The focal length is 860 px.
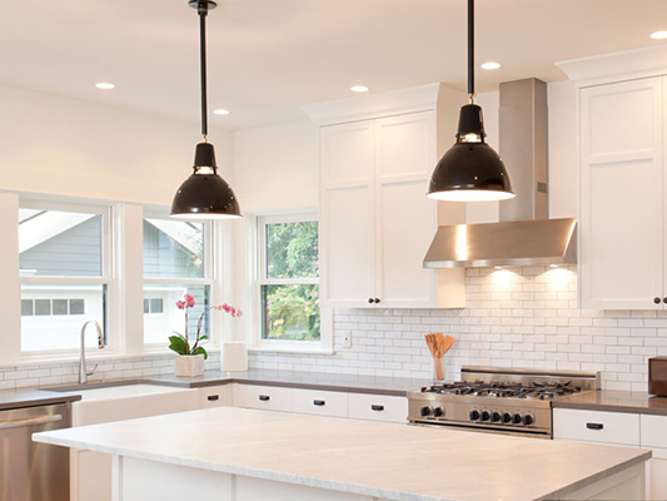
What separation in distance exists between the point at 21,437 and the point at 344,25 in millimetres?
2748

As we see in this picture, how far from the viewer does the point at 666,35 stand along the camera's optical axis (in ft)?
14.1

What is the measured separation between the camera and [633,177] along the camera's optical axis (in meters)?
4.64

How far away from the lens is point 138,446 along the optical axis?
3161 millimetres

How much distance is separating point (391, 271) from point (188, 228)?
6.14 feet

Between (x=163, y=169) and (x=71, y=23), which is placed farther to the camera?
(x=163, y=169)

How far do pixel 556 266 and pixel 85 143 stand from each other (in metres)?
3.14

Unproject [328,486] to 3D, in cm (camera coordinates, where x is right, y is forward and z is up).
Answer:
(-1, 254, -70)

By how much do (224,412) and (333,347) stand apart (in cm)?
220

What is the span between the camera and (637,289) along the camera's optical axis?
15.1 ft

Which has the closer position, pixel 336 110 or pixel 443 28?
pixel 443 28

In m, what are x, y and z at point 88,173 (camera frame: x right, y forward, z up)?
(-1.64, 5.69, 0.51)

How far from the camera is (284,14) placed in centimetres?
393

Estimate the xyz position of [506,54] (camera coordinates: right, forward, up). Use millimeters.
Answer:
(923, 4610, 1048)

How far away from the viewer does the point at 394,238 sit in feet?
18.1

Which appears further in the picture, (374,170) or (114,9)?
(374,170)

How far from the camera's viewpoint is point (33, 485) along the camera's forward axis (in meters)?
4.62

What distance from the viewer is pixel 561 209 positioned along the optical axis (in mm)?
5143

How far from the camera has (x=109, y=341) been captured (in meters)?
5.89

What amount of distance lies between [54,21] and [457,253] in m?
2.55

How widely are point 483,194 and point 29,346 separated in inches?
141

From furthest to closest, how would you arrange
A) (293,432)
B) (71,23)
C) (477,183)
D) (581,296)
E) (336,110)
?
(336,110)
(581,296)
(71,23)
(293,432)
(477,183)

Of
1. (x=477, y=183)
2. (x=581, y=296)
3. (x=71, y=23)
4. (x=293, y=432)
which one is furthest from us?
(x=581, y=296)
